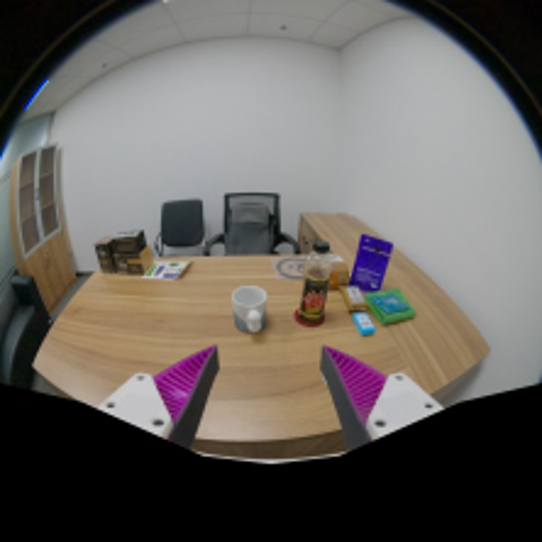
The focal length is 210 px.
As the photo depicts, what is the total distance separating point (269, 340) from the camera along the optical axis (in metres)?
0.528

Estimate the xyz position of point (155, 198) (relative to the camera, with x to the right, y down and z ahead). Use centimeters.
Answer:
(-109.9, -68.0, 172.2)

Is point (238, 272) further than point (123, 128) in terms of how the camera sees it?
No

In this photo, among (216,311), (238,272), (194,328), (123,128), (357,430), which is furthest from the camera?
(123,128)

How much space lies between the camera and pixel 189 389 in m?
0.091

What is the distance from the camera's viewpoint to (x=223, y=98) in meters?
1.360

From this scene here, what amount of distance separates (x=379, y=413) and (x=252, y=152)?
194.2 centimetres

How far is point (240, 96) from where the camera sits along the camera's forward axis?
136.8cm

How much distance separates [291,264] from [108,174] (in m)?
2.049

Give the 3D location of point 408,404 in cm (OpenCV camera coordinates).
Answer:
(6.0, 5.8, 6.3)

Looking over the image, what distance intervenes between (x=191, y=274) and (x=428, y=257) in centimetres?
113.0

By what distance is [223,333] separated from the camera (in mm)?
540

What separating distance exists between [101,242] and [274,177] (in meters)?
1.519

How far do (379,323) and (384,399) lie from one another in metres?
0.590

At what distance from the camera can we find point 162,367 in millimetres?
420

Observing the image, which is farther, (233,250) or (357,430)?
(233,250)

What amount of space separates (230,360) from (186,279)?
0.405 m

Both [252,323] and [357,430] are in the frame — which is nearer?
[357,430]

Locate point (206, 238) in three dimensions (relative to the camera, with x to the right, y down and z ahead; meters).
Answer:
(-0.626, -0.318, 1.983)

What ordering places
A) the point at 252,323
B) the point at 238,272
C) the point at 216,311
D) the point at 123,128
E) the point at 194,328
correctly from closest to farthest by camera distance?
the point at 252,323, the point at 194,328, the point at 216,311, the point at 238,272, the point at 123,128

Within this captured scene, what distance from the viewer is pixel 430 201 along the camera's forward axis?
0.808 meters

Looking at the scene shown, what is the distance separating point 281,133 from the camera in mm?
1591

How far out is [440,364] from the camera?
0.406m
